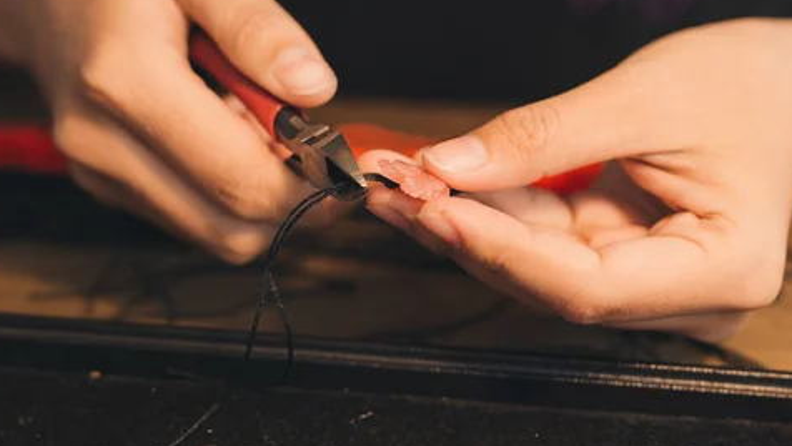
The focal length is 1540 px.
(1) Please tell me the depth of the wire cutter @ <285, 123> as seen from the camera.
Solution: 43.3 centimetres.
